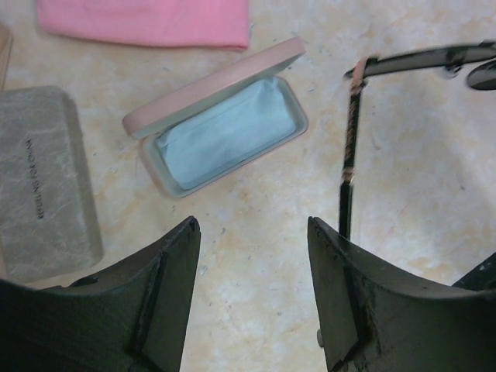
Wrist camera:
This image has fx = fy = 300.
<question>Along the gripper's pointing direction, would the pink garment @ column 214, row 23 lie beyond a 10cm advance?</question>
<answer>Yes.</answer>
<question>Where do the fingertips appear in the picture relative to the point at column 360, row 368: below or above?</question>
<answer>Above.</answer>
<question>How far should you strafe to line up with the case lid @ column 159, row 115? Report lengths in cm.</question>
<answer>7.0cm to the left.</answer>
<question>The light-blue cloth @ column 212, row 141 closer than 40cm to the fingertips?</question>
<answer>Yes.</answer>
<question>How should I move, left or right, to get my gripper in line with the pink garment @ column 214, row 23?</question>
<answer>Left.</answer>
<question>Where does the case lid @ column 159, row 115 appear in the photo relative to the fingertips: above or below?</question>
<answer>Above.</answer>
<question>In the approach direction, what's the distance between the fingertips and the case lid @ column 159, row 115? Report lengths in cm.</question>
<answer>10.0cm.</answer>
